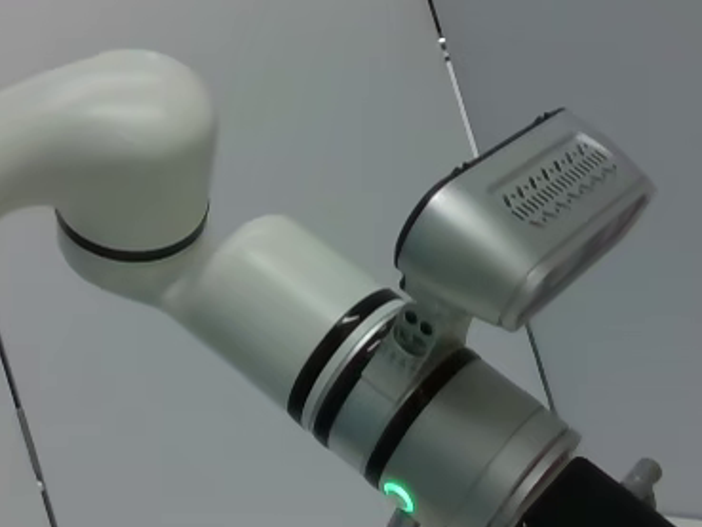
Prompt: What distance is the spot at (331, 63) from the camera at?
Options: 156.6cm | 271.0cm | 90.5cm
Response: 90.5cm

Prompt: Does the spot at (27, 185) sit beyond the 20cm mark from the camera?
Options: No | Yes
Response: Yes

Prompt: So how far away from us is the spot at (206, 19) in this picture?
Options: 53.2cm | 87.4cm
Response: 87.4cm

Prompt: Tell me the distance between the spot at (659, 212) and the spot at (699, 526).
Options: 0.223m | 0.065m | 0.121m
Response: 0.223m

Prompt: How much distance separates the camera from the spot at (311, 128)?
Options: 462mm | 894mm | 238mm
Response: 894mm

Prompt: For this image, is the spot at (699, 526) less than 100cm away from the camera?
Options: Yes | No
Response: Yes

